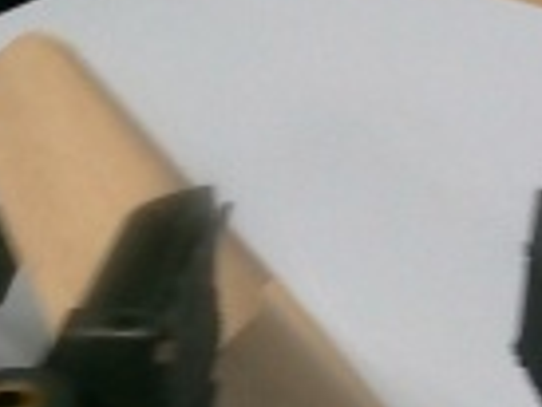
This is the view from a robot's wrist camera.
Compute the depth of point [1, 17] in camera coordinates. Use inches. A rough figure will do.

21 inches

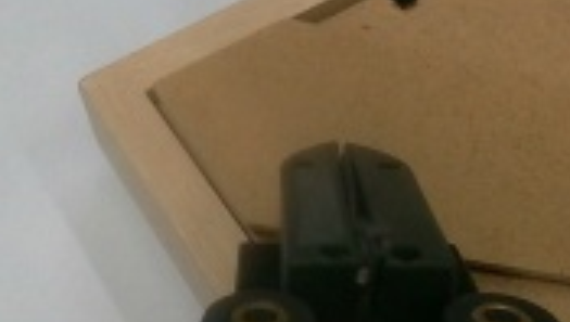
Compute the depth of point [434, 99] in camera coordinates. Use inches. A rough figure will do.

5 inches

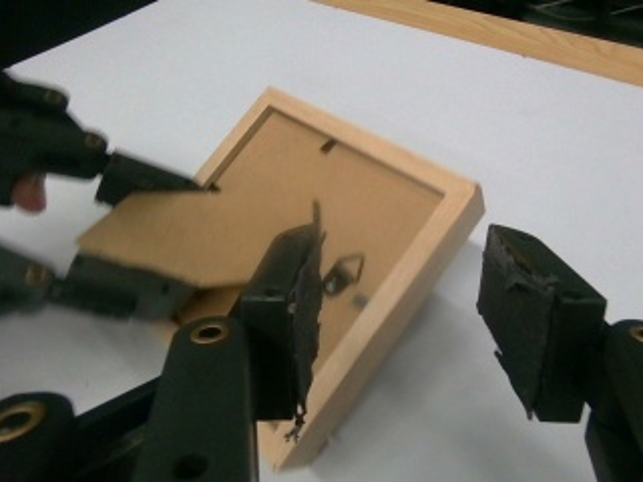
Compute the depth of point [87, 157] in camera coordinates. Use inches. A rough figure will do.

7 inches

